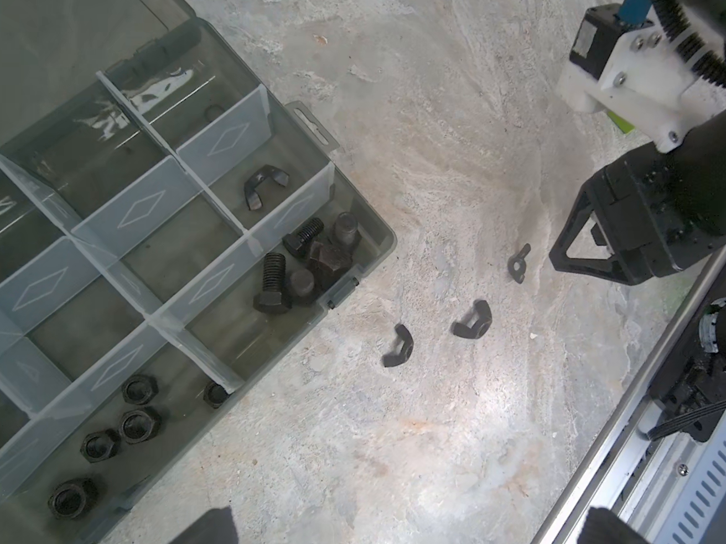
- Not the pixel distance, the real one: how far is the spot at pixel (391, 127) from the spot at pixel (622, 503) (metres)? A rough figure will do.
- Roughly 0.37m.
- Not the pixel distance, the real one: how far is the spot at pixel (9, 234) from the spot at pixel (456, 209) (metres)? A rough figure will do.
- Roughly 0.32m.
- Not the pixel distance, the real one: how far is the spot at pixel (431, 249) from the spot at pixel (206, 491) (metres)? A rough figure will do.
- Roughly 0.24m.
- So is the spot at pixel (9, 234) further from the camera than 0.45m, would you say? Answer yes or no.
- No.
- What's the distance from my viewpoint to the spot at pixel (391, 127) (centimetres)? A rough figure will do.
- Roughly 33cm.
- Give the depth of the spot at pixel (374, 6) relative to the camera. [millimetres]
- Roughly 355mm.
